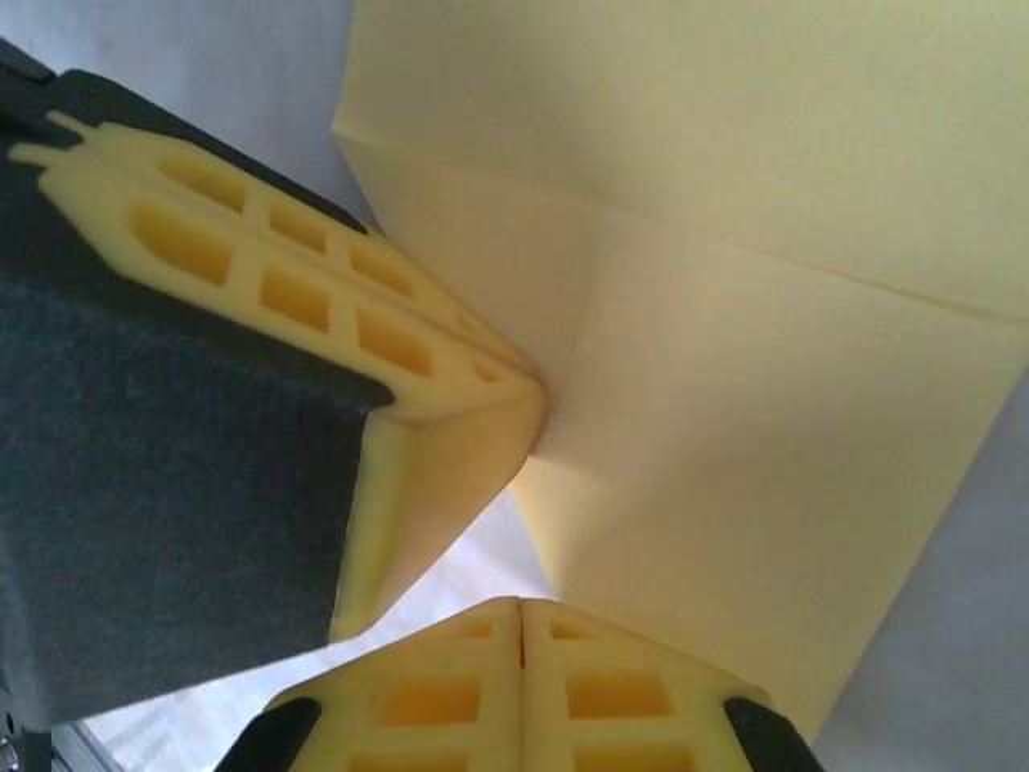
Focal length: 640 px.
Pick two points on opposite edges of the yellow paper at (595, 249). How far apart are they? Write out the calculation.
Actual span ≈ 10.3 cm
Opposite edges: (341, 106), (968, 461)
Span in pixels = sqrt((968 - 341)^2 + (461 - 106)^2) = 721 px
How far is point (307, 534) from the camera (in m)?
0.064
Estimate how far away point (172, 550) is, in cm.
6.0
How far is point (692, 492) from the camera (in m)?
0.087
